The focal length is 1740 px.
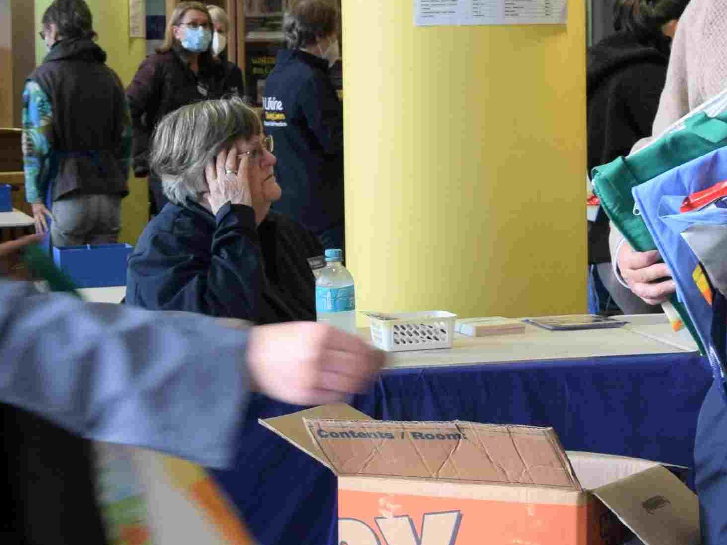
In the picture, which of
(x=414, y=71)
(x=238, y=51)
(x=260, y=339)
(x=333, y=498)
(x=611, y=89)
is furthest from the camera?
(x=238, y=51)

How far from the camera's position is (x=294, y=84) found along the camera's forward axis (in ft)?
19.8

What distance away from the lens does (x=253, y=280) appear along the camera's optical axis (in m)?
3.52

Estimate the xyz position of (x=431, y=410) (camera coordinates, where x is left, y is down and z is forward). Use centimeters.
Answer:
(-13, 26, 327)

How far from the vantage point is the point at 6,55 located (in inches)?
529

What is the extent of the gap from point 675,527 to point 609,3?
10.9m

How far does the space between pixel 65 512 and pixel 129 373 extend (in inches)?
9.8

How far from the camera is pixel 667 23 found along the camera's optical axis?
5.24m

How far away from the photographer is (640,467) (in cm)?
266

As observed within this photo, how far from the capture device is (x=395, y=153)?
417 centimetres

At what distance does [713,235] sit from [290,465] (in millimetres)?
1269

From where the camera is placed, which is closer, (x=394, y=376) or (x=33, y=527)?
(x=33, y=527)

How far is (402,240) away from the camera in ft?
13.8

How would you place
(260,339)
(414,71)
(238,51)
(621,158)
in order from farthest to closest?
(238,51) → (414,71) → (621,158) → (260,339)

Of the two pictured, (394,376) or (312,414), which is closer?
(312,414)

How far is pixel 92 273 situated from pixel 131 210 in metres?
6.39

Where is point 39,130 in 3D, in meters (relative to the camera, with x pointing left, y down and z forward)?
(1.44, -0.64, 7.95)

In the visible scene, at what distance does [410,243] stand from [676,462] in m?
1.09

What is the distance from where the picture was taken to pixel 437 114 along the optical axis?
412 centimetres

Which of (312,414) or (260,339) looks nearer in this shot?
(260,339)

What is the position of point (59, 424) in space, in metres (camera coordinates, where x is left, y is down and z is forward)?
(0.26, 0.13, 1.57)

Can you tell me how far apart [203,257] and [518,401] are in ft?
2.38

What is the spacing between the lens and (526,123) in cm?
415
